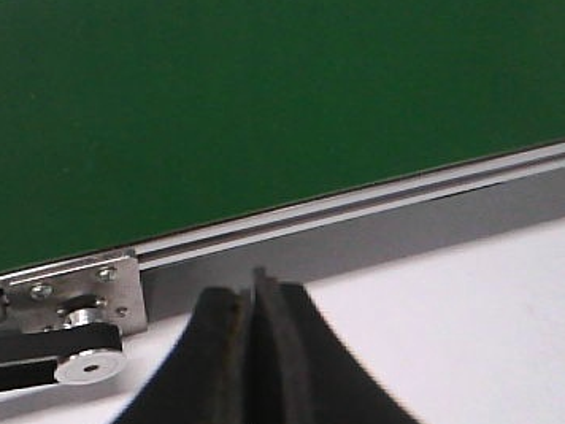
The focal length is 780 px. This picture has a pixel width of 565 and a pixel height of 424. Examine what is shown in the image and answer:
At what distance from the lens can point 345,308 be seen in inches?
14.30

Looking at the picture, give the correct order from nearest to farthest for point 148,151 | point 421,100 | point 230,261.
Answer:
point 148,151 → point 421,100 → point 230,261

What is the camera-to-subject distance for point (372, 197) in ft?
1.039

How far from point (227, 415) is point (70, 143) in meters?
0.254

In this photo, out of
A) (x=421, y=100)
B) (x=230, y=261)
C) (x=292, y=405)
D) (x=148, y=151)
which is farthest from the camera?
(x=230, y=261)

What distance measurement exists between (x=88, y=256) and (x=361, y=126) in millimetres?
124

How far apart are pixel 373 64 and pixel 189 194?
0.347 ft

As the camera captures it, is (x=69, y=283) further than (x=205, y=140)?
No

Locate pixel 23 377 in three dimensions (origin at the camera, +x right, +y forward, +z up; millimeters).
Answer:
(-100, 302, -63)

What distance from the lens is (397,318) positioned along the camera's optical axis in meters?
0.362

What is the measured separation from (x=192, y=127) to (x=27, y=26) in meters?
0.097

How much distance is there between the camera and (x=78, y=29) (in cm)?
35.0

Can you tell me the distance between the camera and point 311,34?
35.5cm

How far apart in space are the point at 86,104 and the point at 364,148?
0.120 m

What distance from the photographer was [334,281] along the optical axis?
37.0 cm

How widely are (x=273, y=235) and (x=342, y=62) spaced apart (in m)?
0.087

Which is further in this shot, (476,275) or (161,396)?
(476,275)

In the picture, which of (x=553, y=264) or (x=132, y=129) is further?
(x=553, y=264)

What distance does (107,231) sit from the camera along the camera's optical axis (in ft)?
0.973

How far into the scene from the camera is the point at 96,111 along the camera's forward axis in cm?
32.6

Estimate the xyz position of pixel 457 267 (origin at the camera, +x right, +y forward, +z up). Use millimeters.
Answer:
(83, 377, -26)

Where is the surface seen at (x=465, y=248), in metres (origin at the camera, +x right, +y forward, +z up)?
(0.088, 0.383, -0.017)

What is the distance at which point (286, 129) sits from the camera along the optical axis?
326 mm
